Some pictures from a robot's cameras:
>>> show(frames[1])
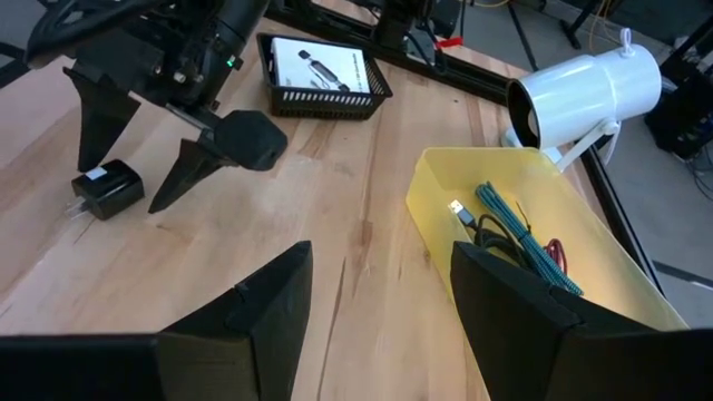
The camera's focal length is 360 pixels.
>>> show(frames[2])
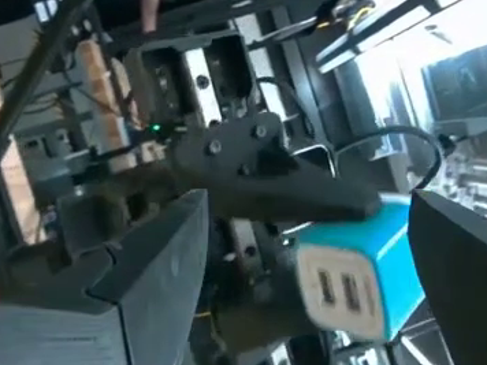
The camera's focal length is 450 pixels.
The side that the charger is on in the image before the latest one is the left.
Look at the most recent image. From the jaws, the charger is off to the right as seen in the photo.
